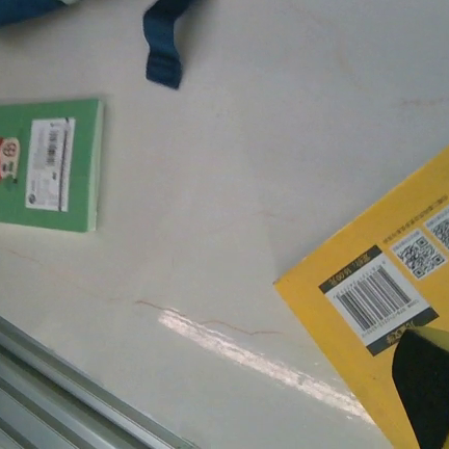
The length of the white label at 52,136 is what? Approximately 0.063 meters
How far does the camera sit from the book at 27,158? Approximately 0.296 meters
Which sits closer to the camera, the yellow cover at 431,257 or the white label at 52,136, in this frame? The yellow cover
